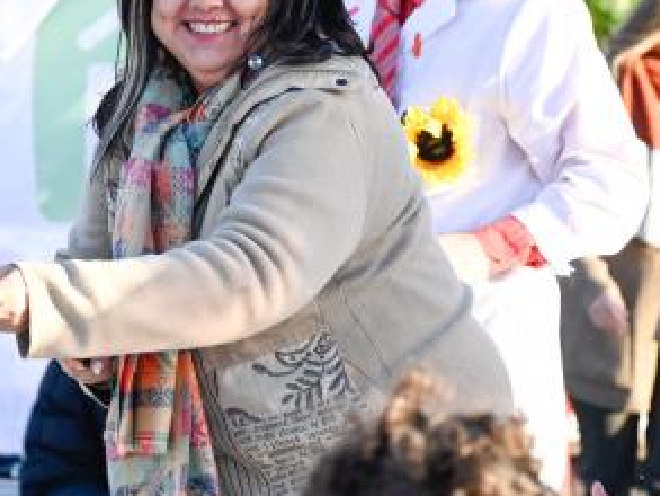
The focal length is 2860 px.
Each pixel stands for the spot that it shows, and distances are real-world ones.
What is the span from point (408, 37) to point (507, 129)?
0.75 ft

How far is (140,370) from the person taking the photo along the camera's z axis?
3.77 meters

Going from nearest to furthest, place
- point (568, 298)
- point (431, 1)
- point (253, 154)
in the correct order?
1. point (253, 154)
2. point (431, 1)
3. point (568, 298)

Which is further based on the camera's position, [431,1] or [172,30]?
[431,1]

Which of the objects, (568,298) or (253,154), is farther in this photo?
(568,298)

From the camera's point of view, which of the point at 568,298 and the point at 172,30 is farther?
the point at 568,298

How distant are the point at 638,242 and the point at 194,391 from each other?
13.6 ft

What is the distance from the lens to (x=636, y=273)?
7798mm

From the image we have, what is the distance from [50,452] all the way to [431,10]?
217 centimetres

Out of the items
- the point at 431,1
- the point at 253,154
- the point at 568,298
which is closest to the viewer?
the point at 253,154

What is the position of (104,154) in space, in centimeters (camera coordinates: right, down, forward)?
(-31, -13, 395)

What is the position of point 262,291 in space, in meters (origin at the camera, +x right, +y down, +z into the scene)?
(-0.08, 0.06, 3.59)

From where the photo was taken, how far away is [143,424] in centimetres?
376

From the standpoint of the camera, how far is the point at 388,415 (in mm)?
2792

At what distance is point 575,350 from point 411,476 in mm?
5169

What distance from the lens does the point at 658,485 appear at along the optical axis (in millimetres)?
7986

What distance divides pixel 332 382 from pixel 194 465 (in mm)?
218

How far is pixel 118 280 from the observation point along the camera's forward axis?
355cm

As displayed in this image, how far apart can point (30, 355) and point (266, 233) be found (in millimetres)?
334

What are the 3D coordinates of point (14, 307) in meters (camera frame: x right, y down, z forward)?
(-0.39, 0.07, 3.51)

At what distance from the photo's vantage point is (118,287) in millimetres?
3551

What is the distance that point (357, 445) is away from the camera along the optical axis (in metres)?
2.78

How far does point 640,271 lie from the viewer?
25.5ft
